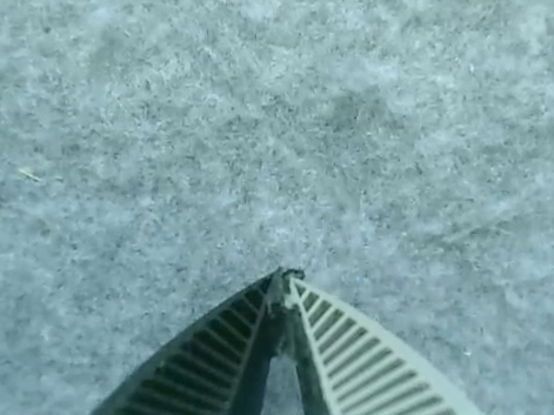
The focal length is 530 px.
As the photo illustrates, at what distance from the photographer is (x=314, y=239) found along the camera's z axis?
13.9 centimetres

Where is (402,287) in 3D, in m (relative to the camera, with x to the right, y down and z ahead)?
(0.033, 0.021, 0.137)

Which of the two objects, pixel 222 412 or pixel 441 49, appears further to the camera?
pixel 441 49

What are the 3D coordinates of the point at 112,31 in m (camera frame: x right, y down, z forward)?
(-0.044, -0.048, 0.147)

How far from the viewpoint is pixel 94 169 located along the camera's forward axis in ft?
0.471

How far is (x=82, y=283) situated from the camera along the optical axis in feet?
0.461

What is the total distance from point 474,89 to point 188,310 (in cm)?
9.6

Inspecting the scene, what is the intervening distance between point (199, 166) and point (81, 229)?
0.034m

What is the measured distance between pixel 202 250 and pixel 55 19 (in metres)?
0.074

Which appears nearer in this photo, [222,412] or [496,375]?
[222,412]

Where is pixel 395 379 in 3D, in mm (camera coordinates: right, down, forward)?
(20, 29, 90)

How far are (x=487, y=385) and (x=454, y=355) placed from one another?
11 mm

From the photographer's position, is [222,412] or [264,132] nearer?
[222,412]

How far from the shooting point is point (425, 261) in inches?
5.39

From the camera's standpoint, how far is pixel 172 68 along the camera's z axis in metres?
0.145

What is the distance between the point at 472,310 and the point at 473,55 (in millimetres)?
69

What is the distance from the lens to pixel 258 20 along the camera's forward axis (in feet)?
0.478

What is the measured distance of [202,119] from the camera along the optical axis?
0.471ft

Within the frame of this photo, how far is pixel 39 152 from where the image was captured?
0.145m

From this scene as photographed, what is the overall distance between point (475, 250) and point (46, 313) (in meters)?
0.112

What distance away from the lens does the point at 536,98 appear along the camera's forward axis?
139 mm
